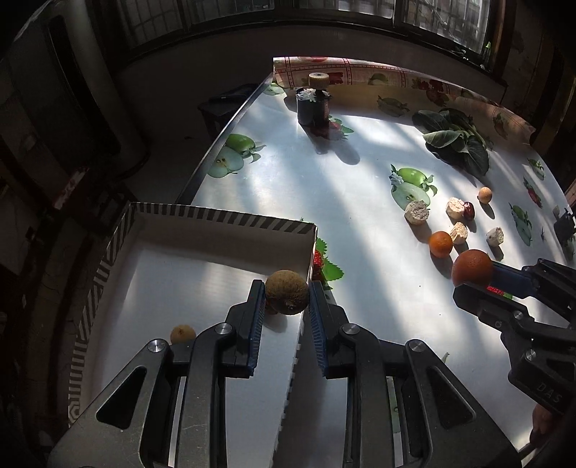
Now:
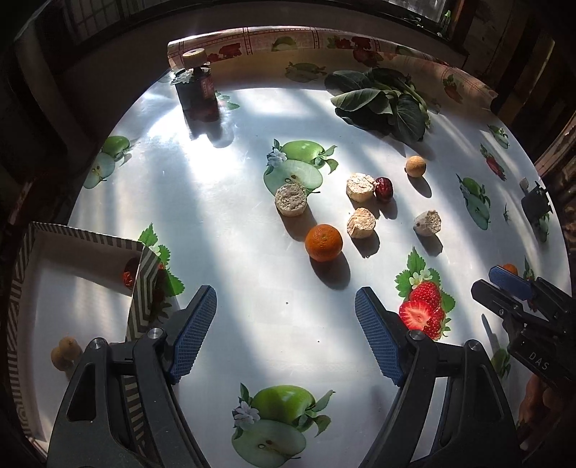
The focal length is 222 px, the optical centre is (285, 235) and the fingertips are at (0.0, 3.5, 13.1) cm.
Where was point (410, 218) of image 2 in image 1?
[484, 232]
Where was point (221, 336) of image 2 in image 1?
[378, 310]
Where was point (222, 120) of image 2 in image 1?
[343, 141]
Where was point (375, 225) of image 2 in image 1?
[467, 235]
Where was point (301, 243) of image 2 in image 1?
[425, 244]
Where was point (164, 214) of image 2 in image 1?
[313, 212]
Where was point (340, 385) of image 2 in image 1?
[452, 349]
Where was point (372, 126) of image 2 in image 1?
[453, 161]
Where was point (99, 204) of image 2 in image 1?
[232, 194]
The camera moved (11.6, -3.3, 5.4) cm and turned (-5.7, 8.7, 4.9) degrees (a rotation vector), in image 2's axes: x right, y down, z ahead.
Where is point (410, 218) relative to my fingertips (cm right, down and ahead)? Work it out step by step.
Match in image 1: (484, 232)
Lens distortion: too large to triangulate
Depth by eye ~ 21.3 cm
Right of the camera ~ 13.5 cm
Down from the camera ~ -1.9 cm
From the fingertips = (right, down, depth) - fingertips = (13.5, -1.9, 21.3) - (0.0, 3.5, 13.1) = (13.5, -5.4, 8.2) cm
Between the fingers? no
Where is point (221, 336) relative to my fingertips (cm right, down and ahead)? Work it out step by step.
Match in image 1: (378, 310)
Lens distortion: too large to triangulate
Depth by eye ~ 16.2 cm
Right of the camera ~ -5.2 cm
Down from the camera ~ 8.2 cm
From the fingertips = (right, down, depth) - fingertips = (-5.2, 8.2, 16.2) - (0.0, 3.5, 13.1) = (-5.2, 4.7, 3.1) cm
Between the fingers? no
